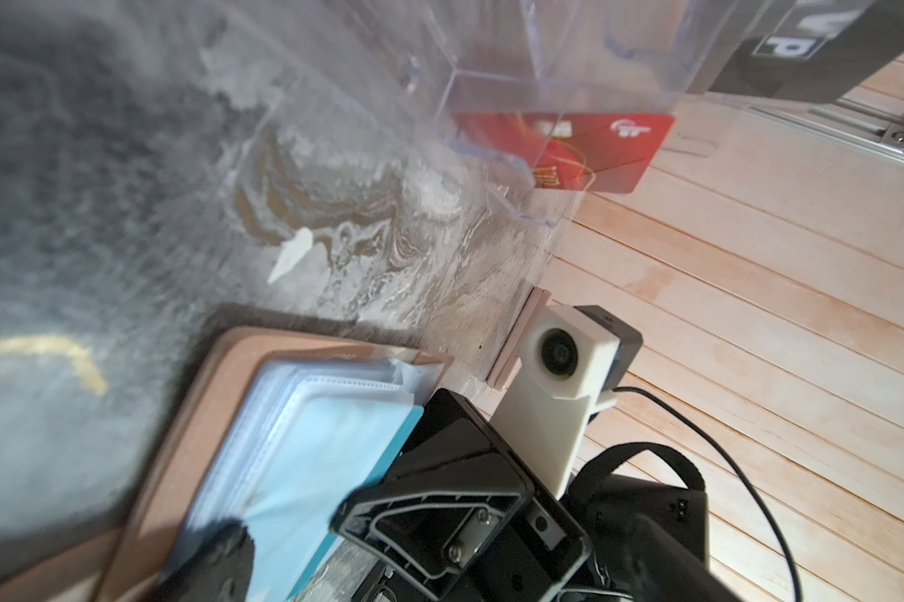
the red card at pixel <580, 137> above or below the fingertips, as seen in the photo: Above.
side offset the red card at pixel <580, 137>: Right 4.1 centimeters.
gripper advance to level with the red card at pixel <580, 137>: 5.3 centimeters.
